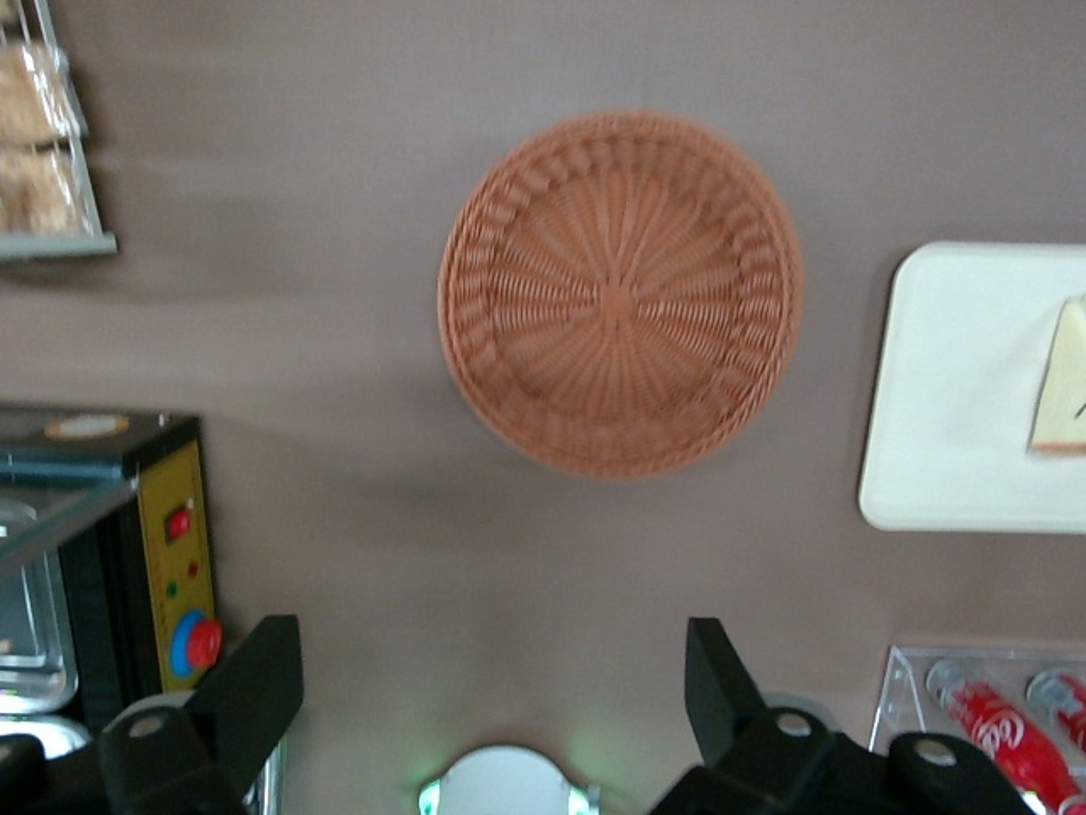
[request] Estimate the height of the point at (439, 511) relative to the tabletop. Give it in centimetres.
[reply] Around 0.0 cm
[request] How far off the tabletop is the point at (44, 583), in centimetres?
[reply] Around 12.0 cm
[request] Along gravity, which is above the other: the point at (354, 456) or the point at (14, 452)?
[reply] The point at (14, 452)
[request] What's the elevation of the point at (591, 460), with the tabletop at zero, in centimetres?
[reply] Around 4.6 cm
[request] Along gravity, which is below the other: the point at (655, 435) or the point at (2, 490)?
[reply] The point at (655, 435)
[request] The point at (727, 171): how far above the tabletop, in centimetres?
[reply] Around 5.1 cm
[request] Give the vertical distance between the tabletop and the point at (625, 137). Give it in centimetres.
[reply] Around 5.2 cm
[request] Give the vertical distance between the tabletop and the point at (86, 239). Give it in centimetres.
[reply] Around 3.7 cm
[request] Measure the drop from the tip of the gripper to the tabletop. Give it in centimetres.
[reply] Around 44.6 cm
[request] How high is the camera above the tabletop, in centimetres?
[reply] Around 59.0 cm
